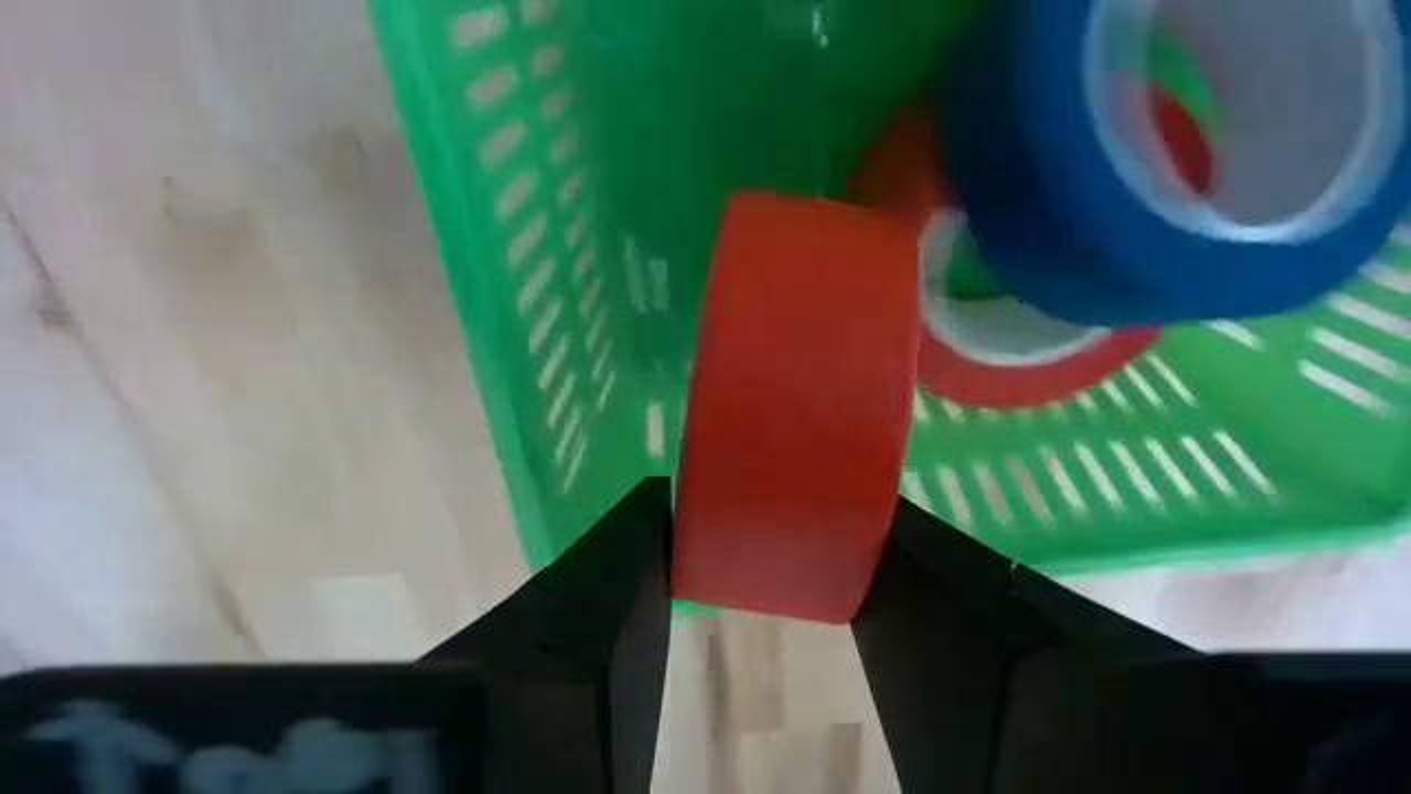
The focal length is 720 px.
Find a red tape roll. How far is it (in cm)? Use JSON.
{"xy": [810, 318], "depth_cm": 8.2}
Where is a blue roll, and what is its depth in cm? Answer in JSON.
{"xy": [1315, 117], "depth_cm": 9.7}
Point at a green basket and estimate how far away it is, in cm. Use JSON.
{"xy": [600, 111], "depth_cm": 12.8}
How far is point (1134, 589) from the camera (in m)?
0.215
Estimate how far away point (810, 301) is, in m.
0.083
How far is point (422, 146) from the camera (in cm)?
7.8
